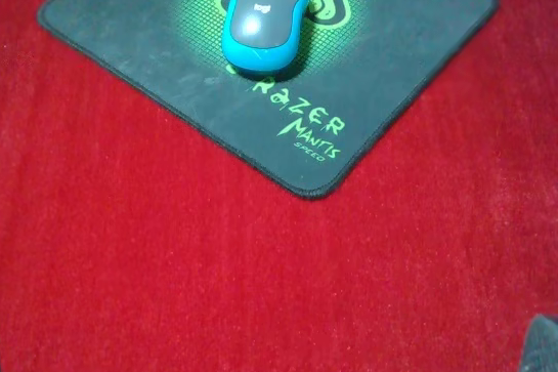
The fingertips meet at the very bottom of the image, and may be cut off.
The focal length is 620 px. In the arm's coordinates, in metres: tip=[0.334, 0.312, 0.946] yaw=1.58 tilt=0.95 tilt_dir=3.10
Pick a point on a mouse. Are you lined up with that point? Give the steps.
Mouse: pixel (263, 26)
Spot straight below the gripper: below the image
Error right in the image ≈ 0.030 m
Error up in the image ≈ 0.294 m
Image right, in the arm's axes = (cos(yaw), sin(yaw)) = (cos(1.58), sin(1.58)) = (-0.009, 1.000)
Image up, in the arm's axes = (-sin(yaw), cos(yaw)) = (-1.000, -0.009)
Move = error right × image right + error up × image up = 0.030 × (-0.009, 1.000) + 0.294 × (-1.000, -0.009) = (-0.294, 0.027) m
Target = tip + move = (0.334, 0.312) + (-0.294, 0.027) = (0.040, 0.339) m
Distance to move = √((-0.294)² + 0.027²) = 0.295 m
Lined up (within 0.02 m)? 0.295 ≥ 0.02, so no
